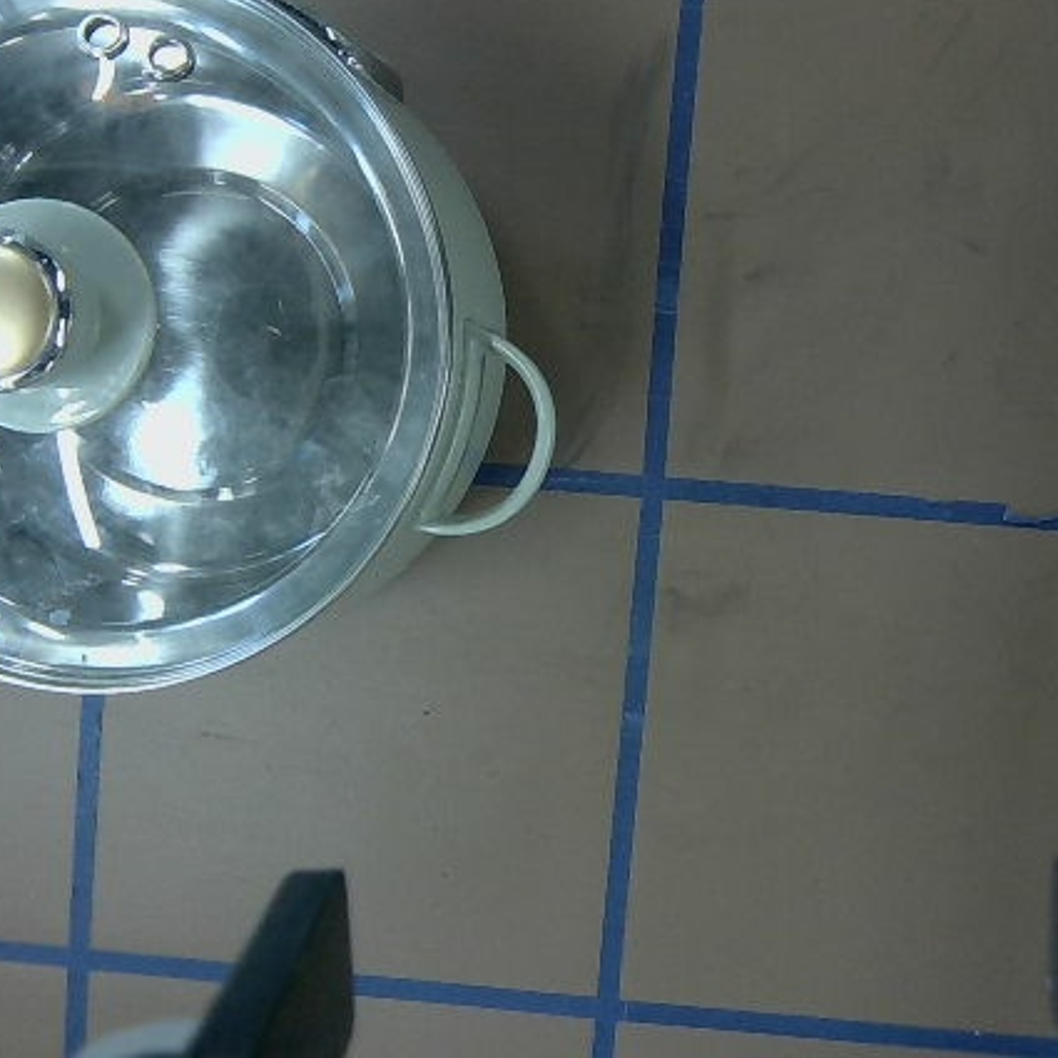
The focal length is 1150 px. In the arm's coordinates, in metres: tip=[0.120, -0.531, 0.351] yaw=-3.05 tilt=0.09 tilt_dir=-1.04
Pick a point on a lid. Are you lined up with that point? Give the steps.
Lid: pixel (128, 299)
Where the gripper would land: (668, 585)
Gap right in the image ≈ -0.160 m
Gap up in the image ≈ 0.106 m
Image right, in the arm's axes = (cos(yaw), sin(yaw)) = (cos(-3.05), sin(-3.05)) = (-0.996, -0.091)
Image up, in the arm's axes = (-sin(yaw), cos(yaw)) = (0.091, -0.996)
Move = gap right · image right + gap up · image up = -0.160 · (-0.996, -0.091) + 0.106 · (0.091, -0.996) = (0.169, -0.091) m
Goal = tip + move = (0.120, -0.531) + (0.169, -0.091) = (0.289, -0.622) m
Distance to move = √(0.169² + (-0.091)²) = 0.192 m
Lined up (within 0.02 m)? 0.192 ≥ 0.02, so no
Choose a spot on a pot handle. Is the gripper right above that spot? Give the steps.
Pot handle: pixel (464, 524)
Where the gripper would land: (668, 585)
Gap right in the image ≈ -0.070 m
Gap up in the image ≈ 0.036 m
Image right, in the arm's axes = (cos(yaw), sin(yaw)) = (cos(-3.05), sin(-3.05)) = (-0.996, -0.091)
Image up, in the arm's axes = (-sin(yaw), cos(yaw)) = (0.091, -0.996)
Move = gap right · image right + gap up · image up = -0.070 · (-0.996, -0.091) + 0.036 · (0.091, -0.996) = (0.073, -0.029) m
Goal = tip + move = (0.120, -0.531) + (0.073, -0.029) = (0.193, -0.560) m
Distance to move = √(0.073² + (-0.029)²) = 0.079 m
Lined up (within 0.02 m)? 0.079 ≥ 0.02, so no
